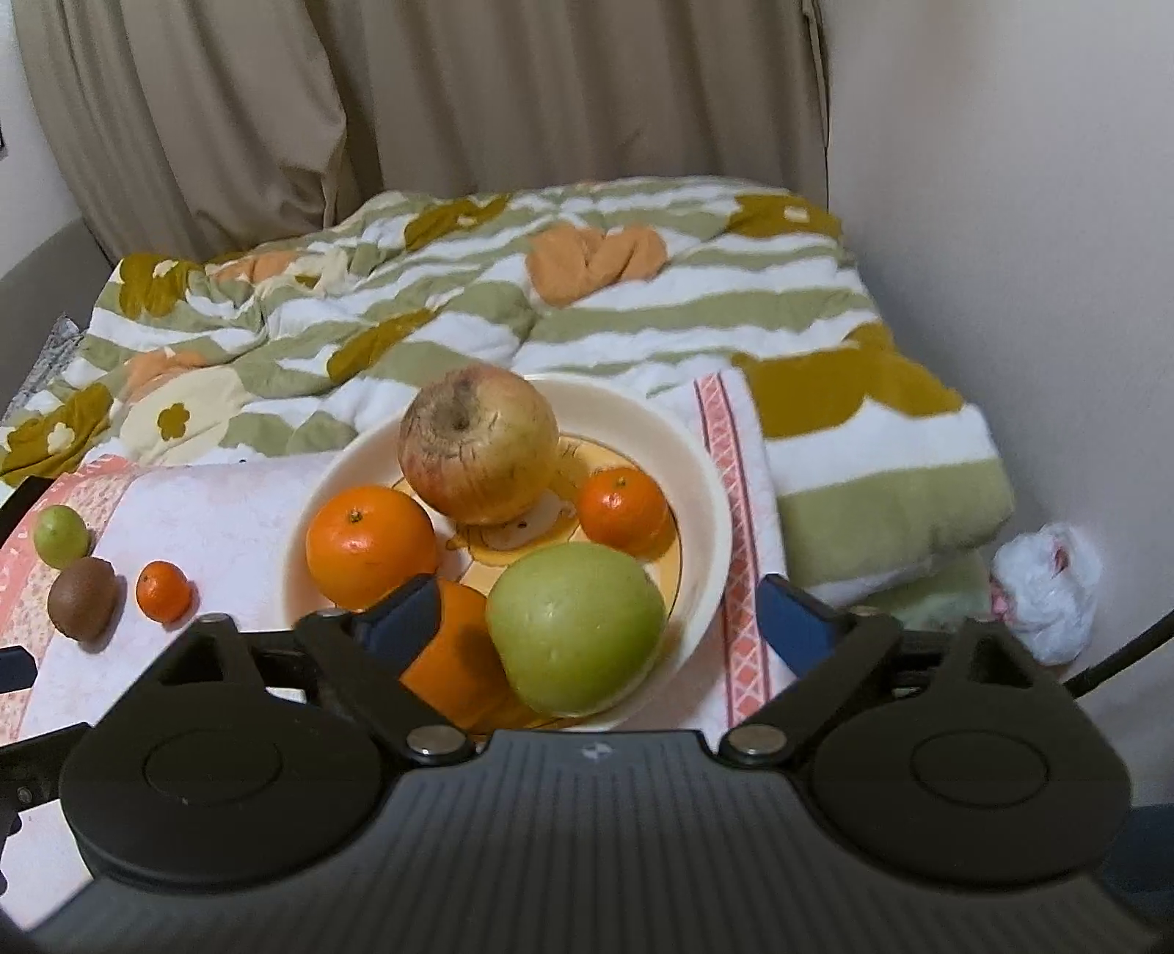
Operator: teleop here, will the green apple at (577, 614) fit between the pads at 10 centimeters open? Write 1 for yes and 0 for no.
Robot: 1
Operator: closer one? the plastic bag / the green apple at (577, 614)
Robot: the green apple
